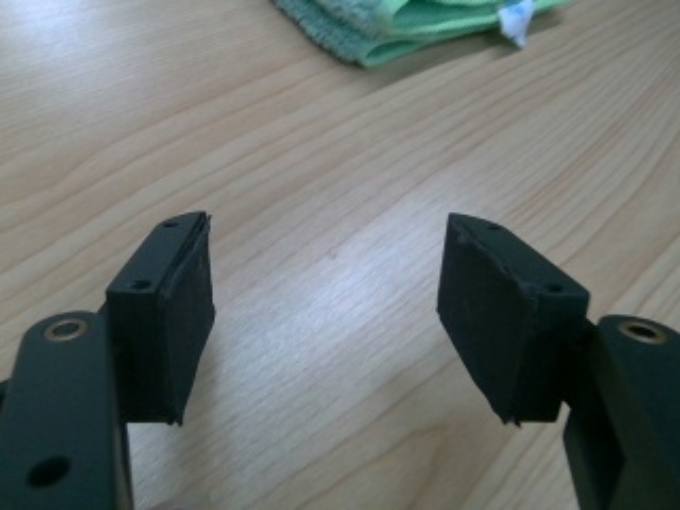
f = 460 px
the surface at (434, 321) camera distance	12.8 cm
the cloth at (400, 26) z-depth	17.4 cm
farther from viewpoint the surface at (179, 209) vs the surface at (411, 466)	the surface at (179, 209)
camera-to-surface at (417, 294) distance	13.2 cm
